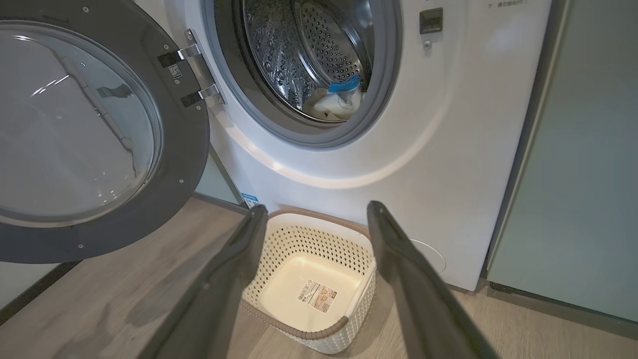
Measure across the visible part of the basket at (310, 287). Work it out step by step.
True span ≈ 23.7 cm
Opposite edges: (292, 338), (335, 217)
Span in the image = √((335 - 292)² + (338 - 217)²) = 128 px
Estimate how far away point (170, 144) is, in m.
0.443
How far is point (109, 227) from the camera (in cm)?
43.0
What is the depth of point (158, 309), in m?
0.634
